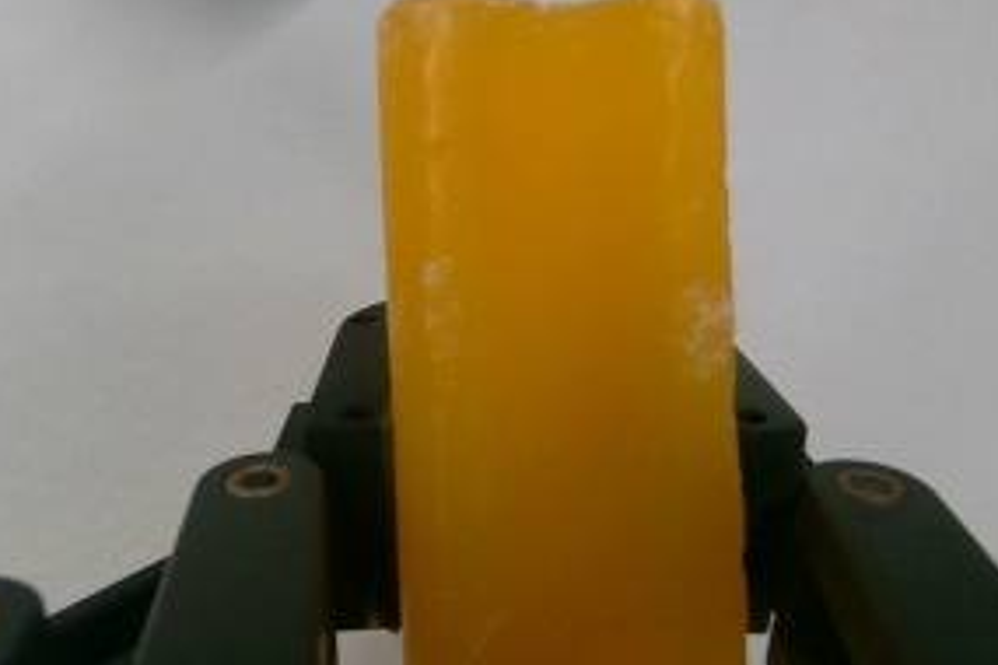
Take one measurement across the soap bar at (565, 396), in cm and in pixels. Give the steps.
Physical span ≈ 3.4 cm
Edges: (392, 404), (731, 390)
Span in pixels = √((731 − 392)² + (404 − 390)²) = 339 px
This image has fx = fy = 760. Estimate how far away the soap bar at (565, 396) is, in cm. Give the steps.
Depth = focal length × physical span / span in pixels = 760 × 3.4 / 339 = 7.6 cm
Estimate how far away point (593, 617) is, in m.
0.07
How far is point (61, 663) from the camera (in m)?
0.07
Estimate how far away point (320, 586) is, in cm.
6.3
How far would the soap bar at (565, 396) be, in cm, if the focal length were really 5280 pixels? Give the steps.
Depth = focal length × physical span / span in pixels = 5280 × 3.4 / 339 = 53.0 cm
